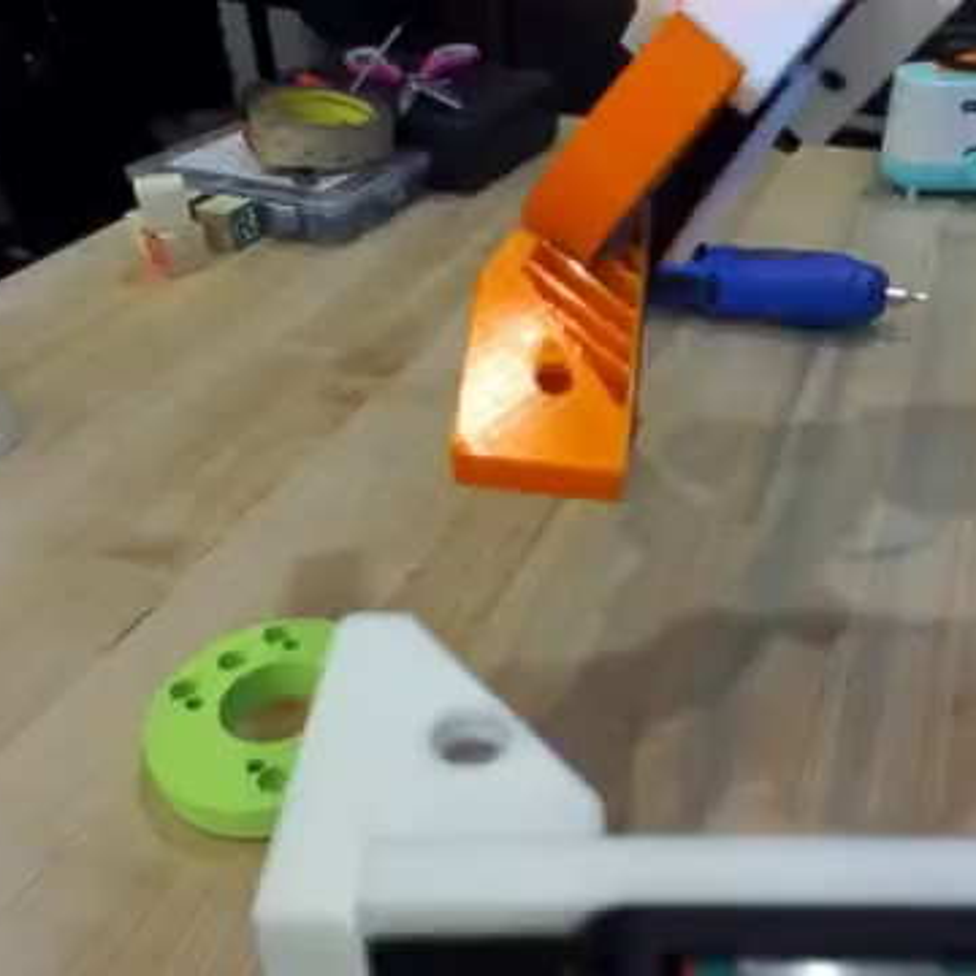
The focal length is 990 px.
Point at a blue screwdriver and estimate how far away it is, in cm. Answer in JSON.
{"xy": [784, 286], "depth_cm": 59.7}
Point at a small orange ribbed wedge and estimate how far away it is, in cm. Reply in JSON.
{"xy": [549, 380], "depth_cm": 21.2}
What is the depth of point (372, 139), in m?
0.753
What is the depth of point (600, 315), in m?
0.215
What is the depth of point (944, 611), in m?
0.417
